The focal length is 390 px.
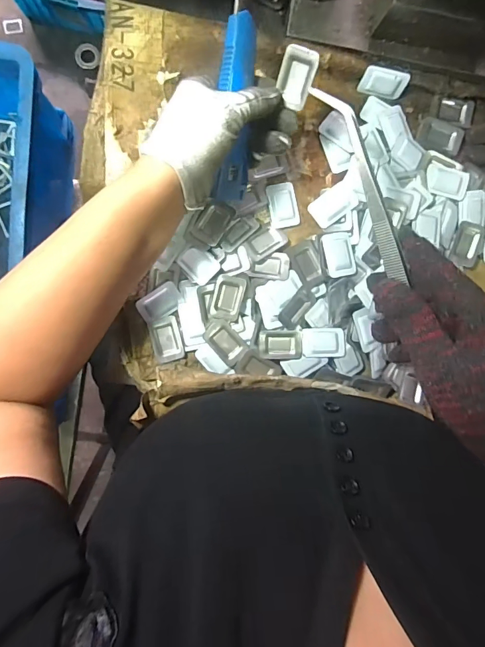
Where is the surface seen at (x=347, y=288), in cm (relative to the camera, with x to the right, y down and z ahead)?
(9.7, -3.4, 36.6)

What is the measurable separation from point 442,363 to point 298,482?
127mm

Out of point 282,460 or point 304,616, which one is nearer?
point 304,616

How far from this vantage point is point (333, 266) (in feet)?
1.180

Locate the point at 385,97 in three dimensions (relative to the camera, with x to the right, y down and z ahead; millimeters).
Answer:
(133, -210, 355)

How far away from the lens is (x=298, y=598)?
192 millimetres

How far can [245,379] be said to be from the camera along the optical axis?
343 mm

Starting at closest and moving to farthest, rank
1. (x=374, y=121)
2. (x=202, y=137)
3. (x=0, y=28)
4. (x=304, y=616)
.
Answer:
(x=304, y=616) → (x=202, y=137) → (x=374, y=121) → (x=0, y=28)

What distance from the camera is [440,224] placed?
0.362m

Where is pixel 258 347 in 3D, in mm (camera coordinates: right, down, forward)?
(14, 21, 359)

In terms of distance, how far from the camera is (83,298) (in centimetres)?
26.2

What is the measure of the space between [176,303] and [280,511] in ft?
0.650

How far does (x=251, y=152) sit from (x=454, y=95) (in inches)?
8.17

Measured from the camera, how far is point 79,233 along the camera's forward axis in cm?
26.1

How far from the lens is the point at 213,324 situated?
357 mm

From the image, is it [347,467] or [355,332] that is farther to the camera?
[355,332]

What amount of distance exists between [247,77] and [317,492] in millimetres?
286

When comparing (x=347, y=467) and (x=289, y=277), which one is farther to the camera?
(x=289, y=277)

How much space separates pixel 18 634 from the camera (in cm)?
16.8

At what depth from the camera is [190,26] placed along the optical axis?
314 mm

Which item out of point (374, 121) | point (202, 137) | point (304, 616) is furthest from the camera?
point (374, 121)

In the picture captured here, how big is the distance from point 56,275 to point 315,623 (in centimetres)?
23.9

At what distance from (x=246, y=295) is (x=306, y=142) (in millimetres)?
153
